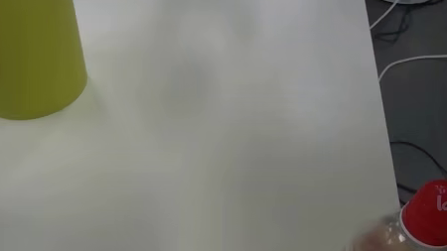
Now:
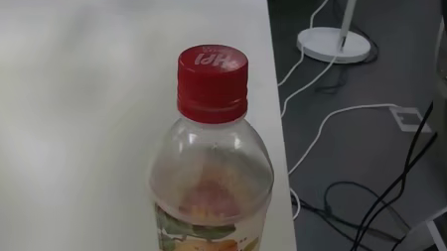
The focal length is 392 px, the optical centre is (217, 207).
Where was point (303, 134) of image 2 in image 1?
hidden
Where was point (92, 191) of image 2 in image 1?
[225, 200]
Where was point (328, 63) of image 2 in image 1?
[391, 4]
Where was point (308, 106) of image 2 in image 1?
hidden
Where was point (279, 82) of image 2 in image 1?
hidden
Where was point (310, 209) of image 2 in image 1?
hidden
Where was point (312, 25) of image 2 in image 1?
out of view
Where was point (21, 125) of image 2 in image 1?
[146, 123]
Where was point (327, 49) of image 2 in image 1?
out of view
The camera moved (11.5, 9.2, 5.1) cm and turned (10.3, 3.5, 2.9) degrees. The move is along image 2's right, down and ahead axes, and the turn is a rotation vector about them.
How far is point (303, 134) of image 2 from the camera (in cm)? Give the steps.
In image 1: hidden, so can't triangulate
Depth: about 181.2 cm
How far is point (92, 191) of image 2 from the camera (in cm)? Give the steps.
In image 1: (225, 200)
Lens distortion: small
Without the rotation = (225, 200) rotated by (-10.3, -3.5, -2.9) degrees = (202, 271)
Parallax in x = 202 - 92 = 110 px
Pixels from centre = 202 - 217 = -15 px
Depth = (focal length * move right - pixels from centre * move ahead) / parallax = (392 * 11.5 - (-15) * 5.1) / 110 = (4508 - (-76.5)) / 110 = 4584.5 / 110 = 41.7 cm
